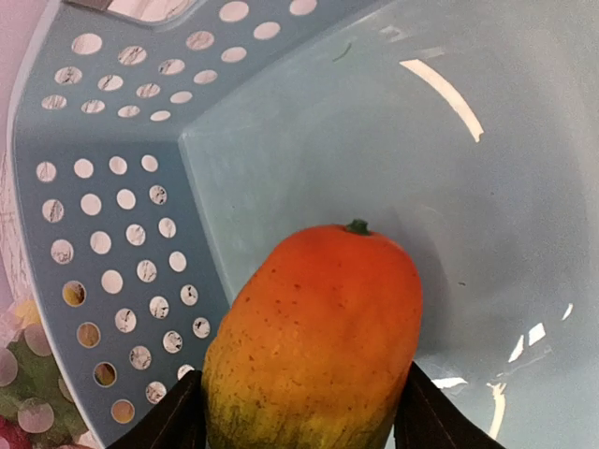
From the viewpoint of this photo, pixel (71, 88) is 8.1 cm away.
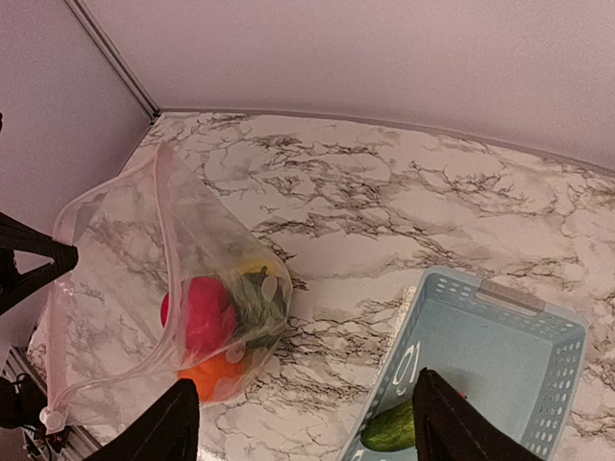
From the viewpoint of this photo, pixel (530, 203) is 42.1 cm away.
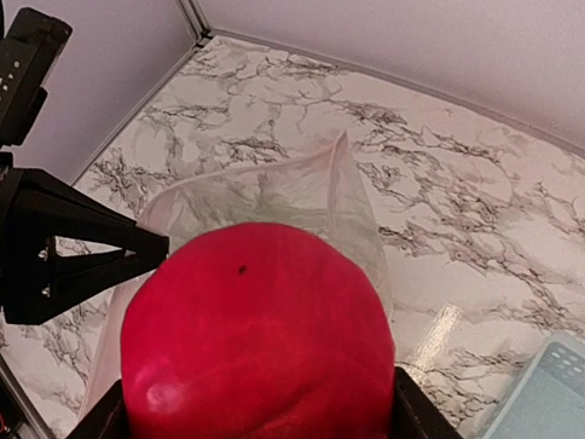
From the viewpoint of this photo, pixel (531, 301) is 42.0 cm away.
